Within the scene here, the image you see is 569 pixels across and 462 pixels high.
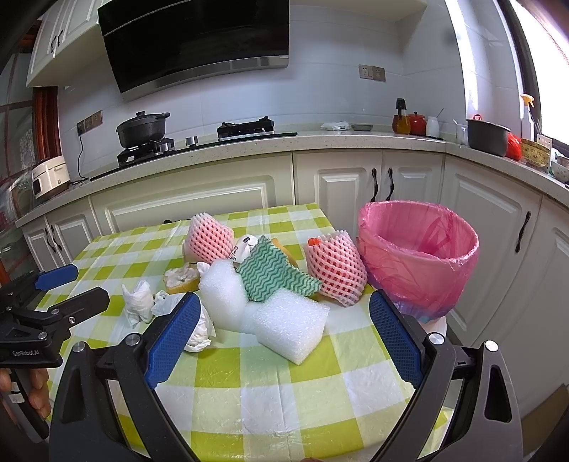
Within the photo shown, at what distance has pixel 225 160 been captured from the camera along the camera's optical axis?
58.3 centimetres

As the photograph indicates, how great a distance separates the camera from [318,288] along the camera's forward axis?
0.289 metres

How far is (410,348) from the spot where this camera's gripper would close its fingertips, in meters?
0.079

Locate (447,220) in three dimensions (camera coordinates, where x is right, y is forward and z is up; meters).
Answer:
(0.345, 0.374, 0.031)

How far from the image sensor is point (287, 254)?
0.352 metres

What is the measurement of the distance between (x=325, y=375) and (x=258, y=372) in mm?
76

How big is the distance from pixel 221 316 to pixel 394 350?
221 mm

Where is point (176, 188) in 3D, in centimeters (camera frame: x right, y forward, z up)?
(-33.2, 60.3, 14.1)

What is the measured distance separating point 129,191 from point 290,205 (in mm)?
528

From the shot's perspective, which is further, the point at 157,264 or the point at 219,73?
the point at 219,73

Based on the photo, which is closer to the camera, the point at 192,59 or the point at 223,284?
the point at 223,284

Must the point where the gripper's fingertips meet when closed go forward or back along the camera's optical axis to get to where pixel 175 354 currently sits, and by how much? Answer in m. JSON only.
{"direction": "back", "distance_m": 0.050}

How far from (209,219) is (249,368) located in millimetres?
235

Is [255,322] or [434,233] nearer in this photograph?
[255,322]

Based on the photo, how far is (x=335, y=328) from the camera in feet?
0.860

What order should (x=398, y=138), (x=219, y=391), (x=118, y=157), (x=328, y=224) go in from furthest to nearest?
(x=118, y=157)
(x=398, y=138)
(x=328, y=224)
(x=219, y=391)

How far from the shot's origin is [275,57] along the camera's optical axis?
2.622 feet

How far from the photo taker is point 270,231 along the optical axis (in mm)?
512

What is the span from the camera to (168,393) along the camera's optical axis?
7.05 inches

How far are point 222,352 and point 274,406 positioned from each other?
0.098 m

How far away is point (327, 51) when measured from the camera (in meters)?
0.883

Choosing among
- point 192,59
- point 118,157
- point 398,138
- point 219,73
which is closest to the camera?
point 398,138

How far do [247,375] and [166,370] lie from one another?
175 millimetres

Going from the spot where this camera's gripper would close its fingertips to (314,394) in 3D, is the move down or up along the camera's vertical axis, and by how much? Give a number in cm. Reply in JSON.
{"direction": "down", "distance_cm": 13.1}

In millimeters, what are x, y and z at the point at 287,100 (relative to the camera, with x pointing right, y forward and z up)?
(11, 1005, 711)

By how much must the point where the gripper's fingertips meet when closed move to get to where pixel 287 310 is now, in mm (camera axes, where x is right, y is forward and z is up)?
(2, 104, -47)

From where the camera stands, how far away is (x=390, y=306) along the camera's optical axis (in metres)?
0.092
